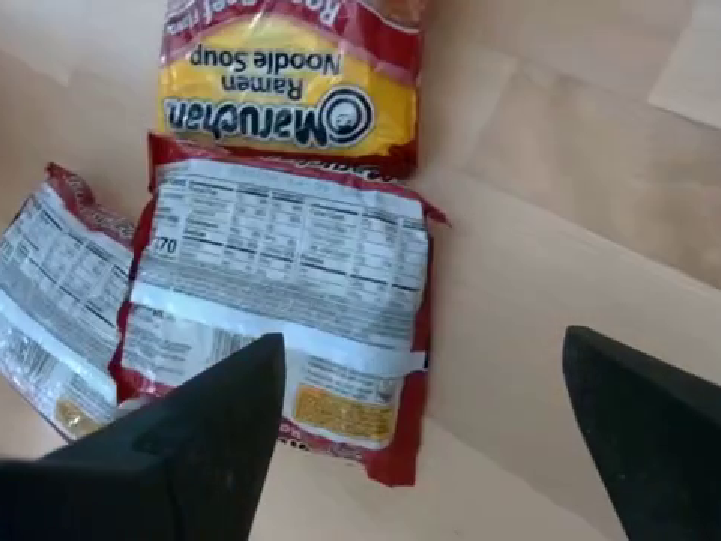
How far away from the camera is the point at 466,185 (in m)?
0.189

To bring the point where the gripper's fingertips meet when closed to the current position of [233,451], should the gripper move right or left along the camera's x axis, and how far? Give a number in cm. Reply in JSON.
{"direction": "left", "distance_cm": 3.4}

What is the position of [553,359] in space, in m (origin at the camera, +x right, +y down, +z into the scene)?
(0.070, 0.033, 0.175)

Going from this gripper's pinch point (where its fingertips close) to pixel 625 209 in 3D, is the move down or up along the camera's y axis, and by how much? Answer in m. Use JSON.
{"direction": "up", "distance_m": 0.040}

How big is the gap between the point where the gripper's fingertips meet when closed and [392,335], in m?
0.067

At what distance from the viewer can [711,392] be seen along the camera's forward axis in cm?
7.2

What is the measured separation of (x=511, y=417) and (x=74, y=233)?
21.2 cm

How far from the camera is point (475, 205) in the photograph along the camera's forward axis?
0.617 ft

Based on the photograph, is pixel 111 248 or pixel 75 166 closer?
pixel 111 248

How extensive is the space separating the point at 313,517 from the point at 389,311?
108 mm

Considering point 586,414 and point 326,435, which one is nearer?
point 586,414

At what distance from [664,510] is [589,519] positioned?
0.114 meters

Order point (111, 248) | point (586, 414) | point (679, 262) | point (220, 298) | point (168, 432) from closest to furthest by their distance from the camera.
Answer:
point (168, 432) → point (586, 414) → point (679, 262) → point (220, 298) → point (111, 248)

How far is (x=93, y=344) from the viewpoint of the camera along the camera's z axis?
0.228 metres

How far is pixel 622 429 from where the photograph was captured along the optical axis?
8.2cm

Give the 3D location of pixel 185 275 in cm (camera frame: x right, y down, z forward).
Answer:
(-6.9, 0.2, 19.6)

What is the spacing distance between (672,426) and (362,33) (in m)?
0.161

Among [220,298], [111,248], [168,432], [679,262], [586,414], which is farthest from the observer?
[111,248]

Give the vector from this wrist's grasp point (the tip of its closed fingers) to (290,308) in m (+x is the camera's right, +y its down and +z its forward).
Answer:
(-0.040, -0.005, 0.071)

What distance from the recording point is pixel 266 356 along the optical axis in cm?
9.0

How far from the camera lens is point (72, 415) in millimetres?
232

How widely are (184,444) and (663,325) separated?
0.523ft

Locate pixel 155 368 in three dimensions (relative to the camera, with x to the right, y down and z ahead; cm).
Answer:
(-8.4, 4.0, 20.3)

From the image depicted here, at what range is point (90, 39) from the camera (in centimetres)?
28.1

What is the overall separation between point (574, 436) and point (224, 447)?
0.143 meters

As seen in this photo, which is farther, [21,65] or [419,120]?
[21,65]

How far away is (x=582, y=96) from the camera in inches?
6.78
